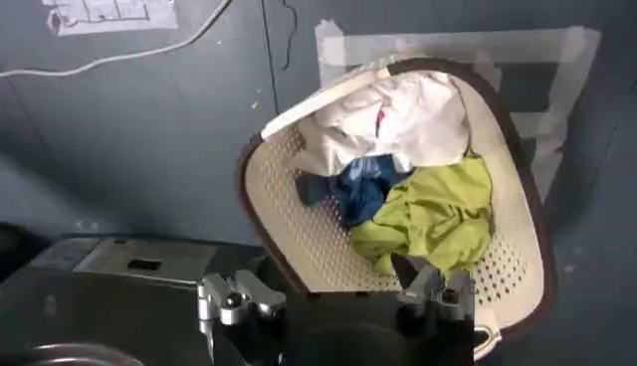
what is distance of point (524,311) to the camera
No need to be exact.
43 centimetres

